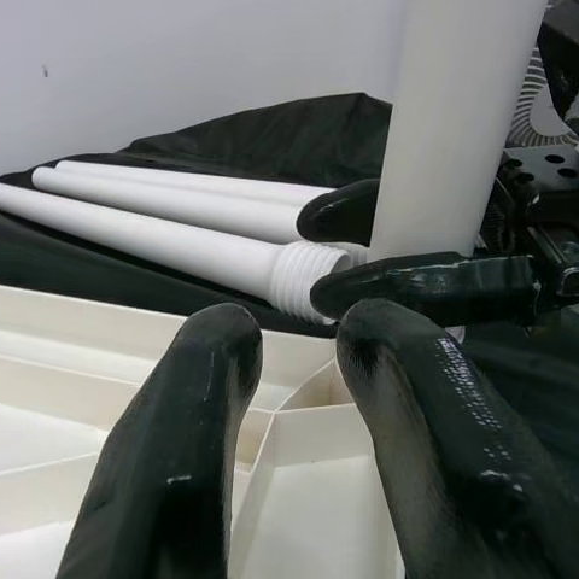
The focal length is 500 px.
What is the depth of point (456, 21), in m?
0.130
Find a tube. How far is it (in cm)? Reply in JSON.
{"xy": [467, 48], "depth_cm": 13.2}
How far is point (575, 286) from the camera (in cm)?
15.5
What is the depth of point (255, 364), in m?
0.091
